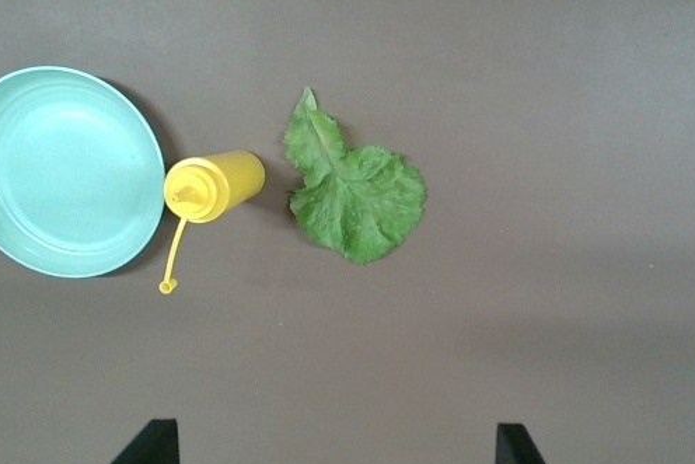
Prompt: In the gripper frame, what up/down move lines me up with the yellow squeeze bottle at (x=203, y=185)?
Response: up by 71 mm

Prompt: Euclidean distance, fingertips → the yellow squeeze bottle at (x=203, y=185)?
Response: 262 mm

